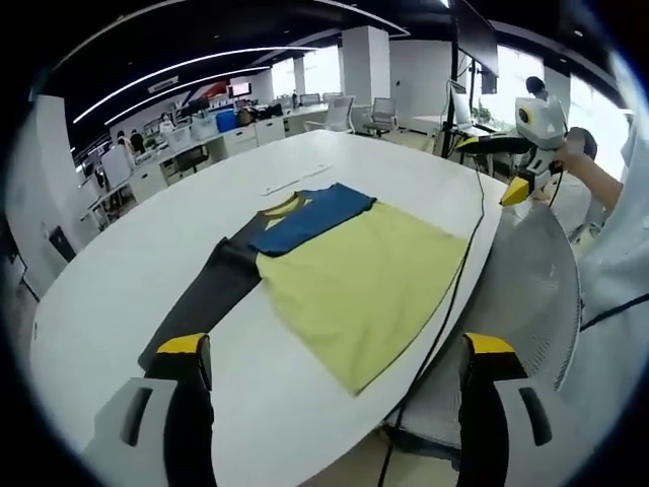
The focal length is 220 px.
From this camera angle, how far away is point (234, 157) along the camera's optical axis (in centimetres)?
97.1

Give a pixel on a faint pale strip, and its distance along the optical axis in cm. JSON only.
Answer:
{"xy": [294, 180], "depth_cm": 66.6}

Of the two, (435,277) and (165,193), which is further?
(165,193)

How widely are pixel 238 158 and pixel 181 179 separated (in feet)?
8.453

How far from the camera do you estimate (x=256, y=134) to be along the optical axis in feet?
7.103

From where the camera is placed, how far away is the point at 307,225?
46.0 cm

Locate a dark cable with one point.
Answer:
(453,295)

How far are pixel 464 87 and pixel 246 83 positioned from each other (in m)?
5.114

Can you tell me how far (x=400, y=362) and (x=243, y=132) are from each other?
2573mm

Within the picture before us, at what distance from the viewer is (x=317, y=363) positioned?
0.805ft

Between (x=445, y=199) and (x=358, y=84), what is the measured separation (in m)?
4.278

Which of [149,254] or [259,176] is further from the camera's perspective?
[259,176]

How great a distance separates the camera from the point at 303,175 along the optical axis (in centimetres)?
69.4

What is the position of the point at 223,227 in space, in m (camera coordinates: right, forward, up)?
(-0.278, 0.490, 0.045)

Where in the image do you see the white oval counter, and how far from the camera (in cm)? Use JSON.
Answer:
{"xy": [152, 253], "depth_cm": 43.2}

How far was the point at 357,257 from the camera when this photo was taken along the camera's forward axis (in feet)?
1.273

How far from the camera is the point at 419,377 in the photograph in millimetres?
220

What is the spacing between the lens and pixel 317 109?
280.9 cm

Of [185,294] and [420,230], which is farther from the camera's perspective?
[420,230]

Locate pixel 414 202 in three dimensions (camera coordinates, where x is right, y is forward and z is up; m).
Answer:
(0.211, 0.528, 0.113)
